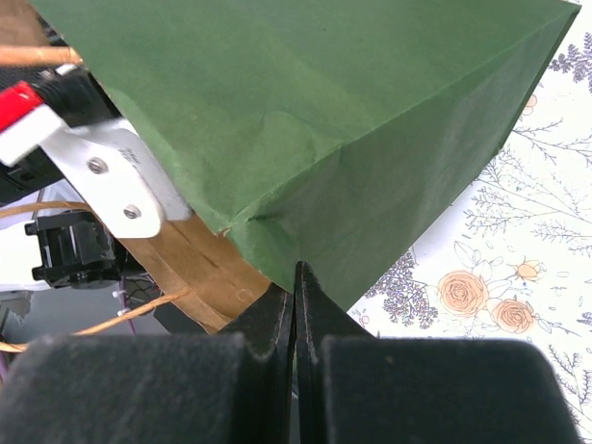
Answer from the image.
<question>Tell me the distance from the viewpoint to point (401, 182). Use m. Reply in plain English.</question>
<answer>From the lens, point (401, 182) is about 0.176 m away.</answer>
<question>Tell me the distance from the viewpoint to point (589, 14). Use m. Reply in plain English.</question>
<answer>From the lens, point (589, 14) is about 0.278 m away.</answer>
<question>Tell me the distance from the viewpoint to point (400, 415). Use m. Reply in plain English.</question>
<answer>From the lens, point (400, 415) is about 0.029 m away.</answer>
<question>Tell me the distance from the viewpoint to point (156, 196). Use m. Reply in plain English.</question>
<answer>From the lens, point (156, 196) is about 0.127 m away.</answer>
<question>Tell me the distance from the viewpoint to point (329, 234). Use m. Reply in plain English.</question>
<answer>From the lens, point (329, 234) is about 0.145 m away.</answer>
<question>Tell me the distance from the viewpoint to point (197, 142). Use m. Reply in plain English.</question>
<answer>From the lens, point (197, 142) is about 0.115 m away.</answer>
